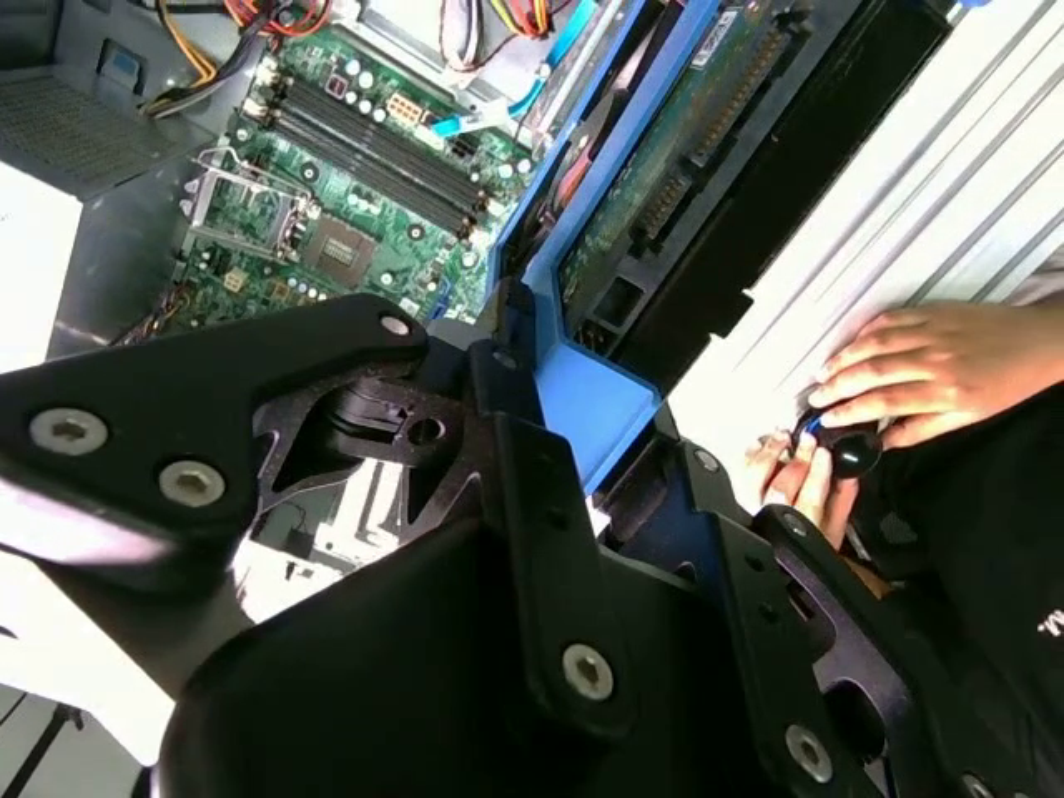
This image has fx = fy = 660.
<question>Grasp planning: width of the square chip @ (x=341, y=250) (inches)?</question>
<answer>approximately 1.6 inches</answer>
